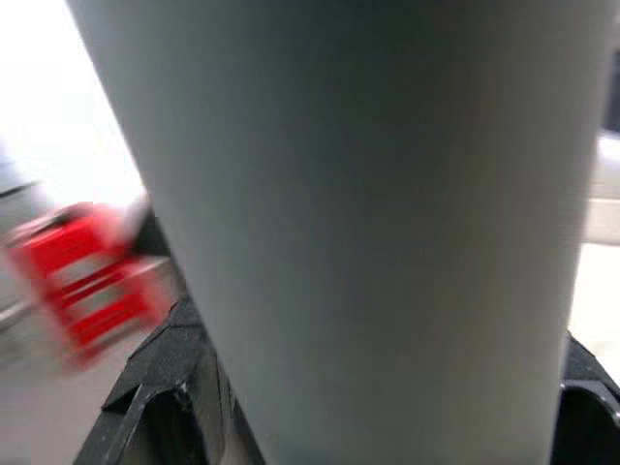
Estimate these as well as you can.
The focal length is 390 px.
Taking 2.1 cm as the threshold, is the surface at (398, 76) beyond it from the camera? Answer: Yes.
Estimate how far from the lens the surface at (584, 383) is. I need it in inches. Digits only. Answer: 2.4
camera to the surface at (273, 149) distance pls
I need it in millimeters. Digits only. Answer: 41
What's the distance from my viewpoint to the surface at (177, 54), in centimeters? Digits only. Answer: 4.0
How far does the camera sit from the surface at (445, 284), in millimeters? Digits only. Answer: 46
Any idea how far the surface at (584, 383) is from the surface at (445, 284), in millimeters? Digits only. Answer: 36
